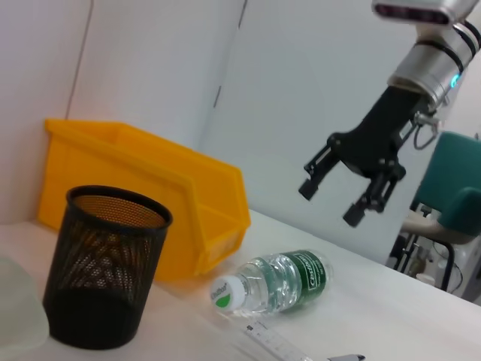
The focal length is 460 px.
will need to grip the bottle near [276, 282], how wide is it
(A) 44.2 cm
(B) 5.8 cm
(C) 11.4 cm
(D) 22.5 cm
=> (B) 5.8 cm
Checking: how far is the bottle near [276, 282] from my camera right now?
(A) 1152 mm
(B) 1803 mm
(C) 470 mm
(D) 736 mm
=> (C) 470 mm
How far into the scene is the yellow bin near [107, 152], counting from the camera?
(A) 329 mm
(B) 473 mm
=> (B) 473 mm
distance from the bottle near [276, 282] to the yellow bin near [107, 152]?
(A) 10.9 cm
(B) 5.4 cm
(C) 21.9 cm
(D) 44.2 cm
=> (C) 21.9 cm
